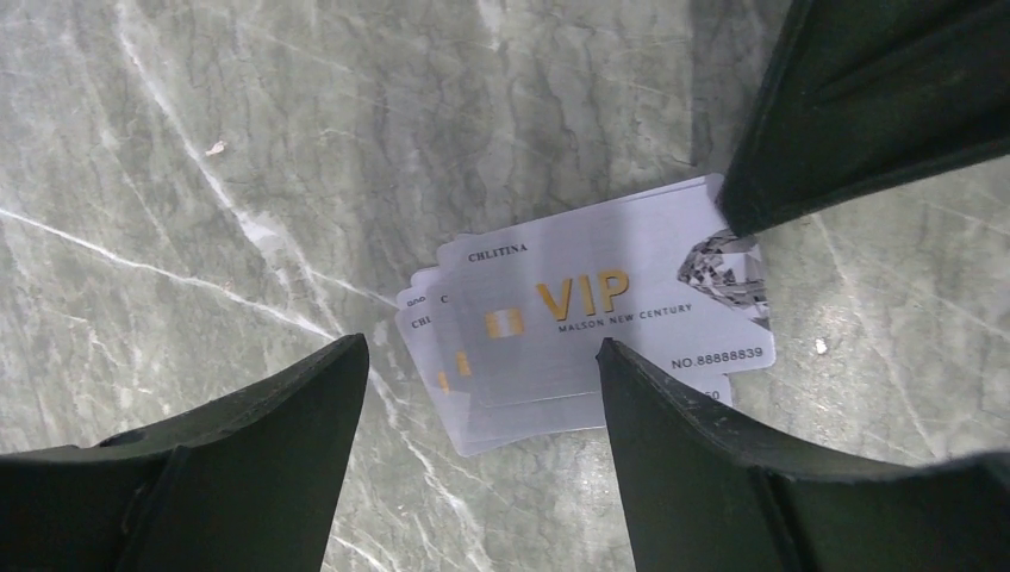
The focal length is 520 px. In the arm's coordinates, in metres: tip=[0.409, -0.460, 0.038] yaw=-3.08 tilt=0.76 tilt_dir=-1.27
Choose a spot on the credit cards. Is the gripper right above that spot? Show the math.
Credit cards: pixel (572, 334)
Where the gripper would land: (493, 338)
Offset right in the picture: about 0.024 m
Offset up in the picture: about 0.003 m
Picture right, in the arm's axes = (cos(yaw), sin(yaw)) = (cos(-3.08), sin(-3.08)) = (-0.998, -0.062)
Picture up, in the arm's axes = (-sin(yaw), cos(yaw)) = (0.062, -0.998)
Move = offset right * picture right + offset up * picture up = 0.024 * (-0.998, -0.062) + 0.003 * (0.062, -0.998) = (-0.024, -0.004) m
Goal = tip + move = (0.409, -0.460) + (-0.024, -0.004) = (0.385, -0.464) m
Length of the move = sqrt((-0.024)^2 + (-0.004)^2) = 0.024 m
Lined up (within 0.02 m)? 0.024 >= 0.02, so no
